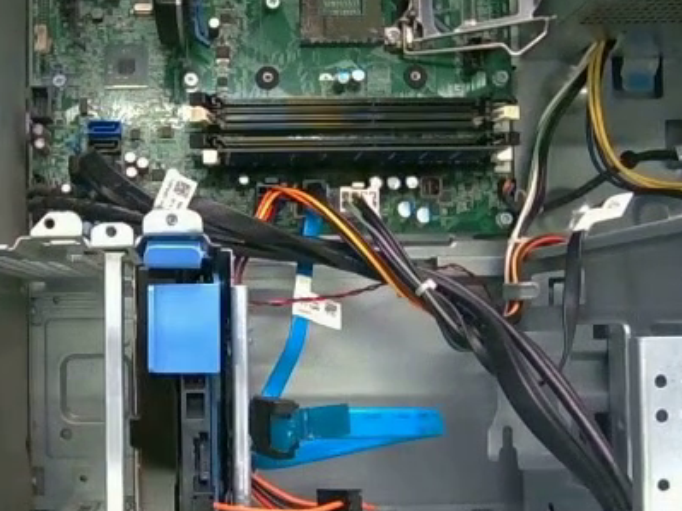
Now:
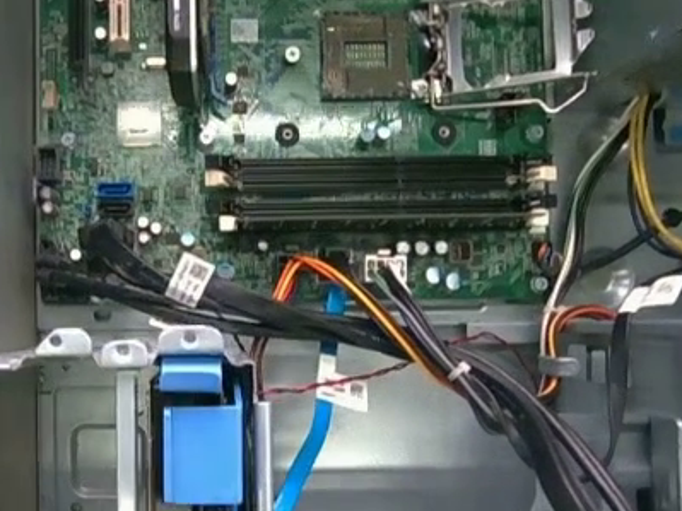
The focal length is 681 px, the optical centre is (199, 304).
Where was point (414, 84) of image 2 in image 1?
[387, 31]
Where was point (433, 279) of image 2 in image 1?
[404, 213]
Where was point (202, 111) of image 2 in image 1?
[187, 54]
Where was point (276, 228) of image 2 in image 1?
[256, 163]
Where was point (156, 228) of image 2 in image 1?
[142, 163]
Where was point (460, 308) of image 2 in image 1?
[431, 243]
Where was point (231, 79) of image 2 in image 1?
[214, 23]
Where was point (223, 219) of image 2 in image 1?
[206, 153]
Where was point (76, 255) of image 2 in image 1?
[66, 188]
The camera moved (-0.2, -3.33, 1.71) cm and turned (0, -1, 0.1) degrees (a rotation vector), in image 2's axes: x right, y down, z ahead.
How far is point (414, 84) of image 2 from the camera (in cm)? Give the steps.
Match in image 1: (387, 31)
Lens distortion: small
With the camera's turn undone = (387, 31) rotated by (0, 1, -0.1) degrees = (399, 29)
Parallax in y = 29 − 84 = -55 px
Pixels from centre = 29 − 304 = -275 px
Depth = (focal length × move down − pixels from centre × move ahead) / parallax = (681 × (-3.33) − (-275) × 1.71) / (-55) = (-2267.73 − (-470.25)) / (-55) = -1797.48 / (-55) = 32.7 cm
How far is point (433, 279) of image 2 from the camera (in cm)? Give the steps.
Match in image 1: (404, 213)
Lens distortion: small
With the camera's turn undone = (404, 213) rotated by (0, 1, -0.1) degrees = (417, 212)
Parallax in y = 212 − 279 = -67 px
Pixels from centre = 212 − 304 = -92 px
Depth = (focal length × move down − pixels from centre × move ahead) / parallax = (681 × (-3.33) − (-92) × 1.71) / (-67) = (-2267.73 − (-157.32)) / (-67) = -2110.41 / (-67) = 31.5 cm
